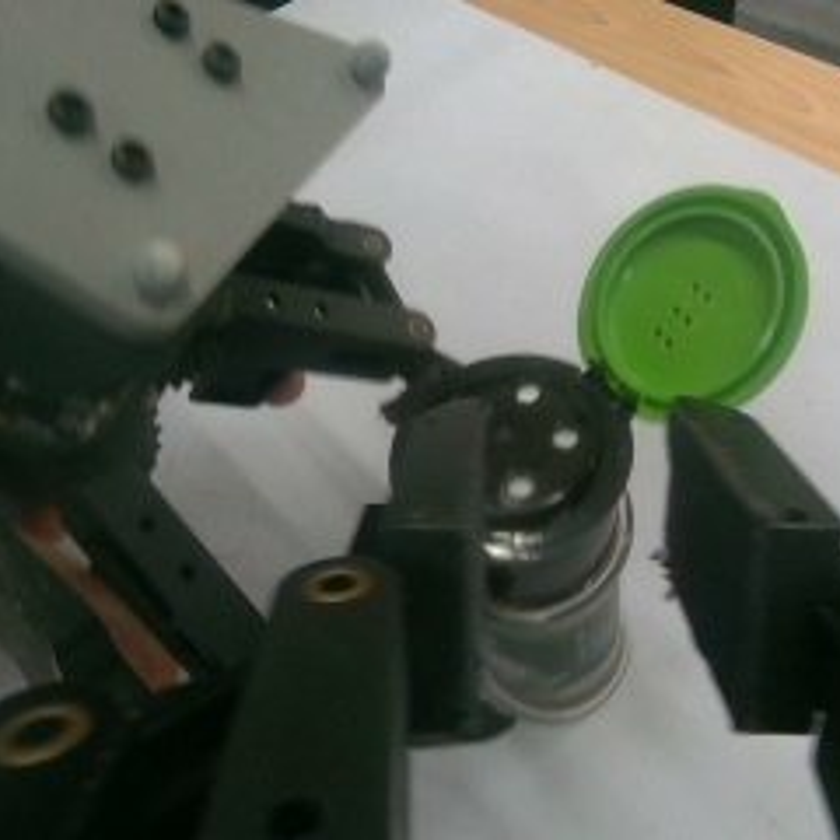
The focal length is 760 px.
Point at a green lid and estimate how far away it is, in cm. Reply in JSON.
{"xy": [694, 288], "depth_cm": 12.9}
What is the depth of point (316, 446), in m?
0.26
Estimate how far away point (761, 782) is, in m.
0.18
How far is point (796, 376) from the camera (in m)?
0.25
